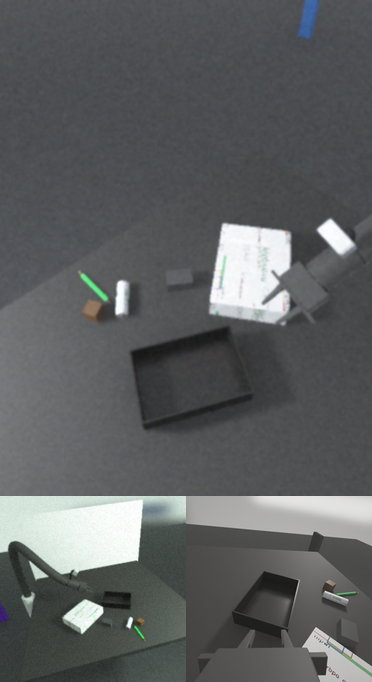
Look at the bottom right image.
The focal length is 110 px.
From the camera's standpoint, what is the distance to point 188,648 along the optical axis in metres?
0.204

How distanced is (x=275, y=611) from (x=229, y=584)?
0.573 ft

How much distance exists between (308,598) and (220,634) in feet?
0.812

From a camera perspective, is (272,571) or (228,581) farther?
(272,571)

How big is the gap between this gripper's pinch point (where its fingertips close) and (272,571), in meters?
0.335

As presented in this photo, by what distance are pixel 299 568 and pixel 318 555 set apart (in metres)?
0.222

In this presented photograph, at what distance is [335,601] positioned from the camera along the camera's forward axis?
0.345 m

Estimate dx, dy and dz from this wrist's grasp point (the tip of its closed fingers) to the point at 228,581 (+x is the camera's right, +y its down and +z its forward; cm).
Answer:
(-14.9, -7.8, 22.7)

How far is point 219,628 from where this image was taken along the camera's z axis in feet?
0.789

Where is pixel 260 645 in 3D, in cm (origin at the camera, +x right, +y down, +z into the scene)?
(-3.6, 11.1, 22.4)

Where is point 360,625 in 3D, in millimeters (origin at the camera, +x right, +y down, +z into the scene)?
(210, 95, 293)

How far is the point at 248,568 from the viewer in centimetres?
43.6

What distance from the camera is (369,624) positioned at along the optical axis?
0.300m

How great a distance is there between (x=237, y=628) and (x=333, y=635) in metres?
0.216

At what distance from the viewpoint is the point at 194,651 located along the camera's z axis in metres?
0.202

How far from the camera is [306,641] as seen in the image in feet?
0.633

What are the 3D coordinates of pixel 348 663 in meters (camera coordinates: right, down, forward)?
(0.107, 0.115, 0.174)

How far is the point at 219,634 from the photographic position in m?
0.229

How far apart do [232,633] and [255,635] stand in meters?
0.048

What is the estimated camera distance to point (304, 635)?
0.826 ft

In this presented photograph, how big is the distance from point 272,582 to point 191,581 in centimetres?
24.1
